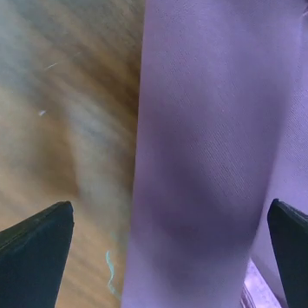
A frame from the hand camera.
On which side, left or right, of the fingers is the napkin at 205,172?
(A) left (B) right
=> B
